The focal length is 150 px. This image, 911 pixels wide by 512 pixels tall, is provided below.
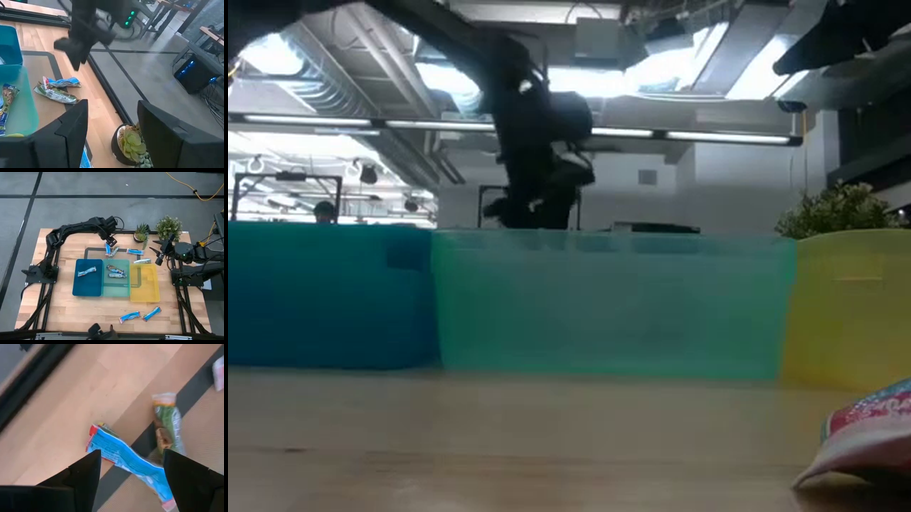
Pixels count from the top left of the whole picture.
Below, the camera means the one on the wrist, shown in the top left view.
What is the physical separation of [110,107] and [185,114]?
218.6cm

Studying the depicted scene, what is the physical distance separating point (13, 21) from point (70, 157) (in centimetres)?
71.1

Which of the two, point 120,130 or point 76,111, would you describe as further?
point 120,130

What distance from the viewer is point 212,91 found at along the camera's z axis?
3.105 m

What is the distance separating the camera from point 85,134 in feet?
0.310

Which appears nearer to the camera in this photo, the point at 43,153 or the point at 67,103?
the point at 43,153

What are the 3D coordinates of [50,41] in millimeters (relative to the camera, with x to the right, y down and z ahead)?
(-258, -179, 602)

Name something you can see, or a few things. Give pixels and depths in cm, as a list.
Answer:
- succulent (133, 141): 35.4 cm

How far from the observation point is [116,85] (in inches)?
81.73

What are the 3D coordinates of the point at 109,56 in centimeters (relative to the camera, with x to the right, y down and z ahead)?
(-4.9, -46.0, 251.7)

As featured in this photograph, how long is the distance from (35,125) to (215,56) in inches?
140.17

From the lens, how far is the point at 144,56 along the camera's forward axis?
3.103m

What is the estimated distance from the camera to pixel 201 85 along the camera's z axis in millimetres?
2715

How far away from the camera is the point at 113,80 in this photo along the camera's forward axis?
6.974 feet

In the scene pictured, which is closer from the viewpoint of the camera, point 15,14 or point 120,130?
point 120,130

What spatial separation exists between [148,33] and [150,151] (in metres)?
4.467

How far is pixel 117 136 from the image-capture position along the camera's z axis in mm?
368

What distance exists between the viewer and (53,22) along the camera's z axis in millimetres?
677
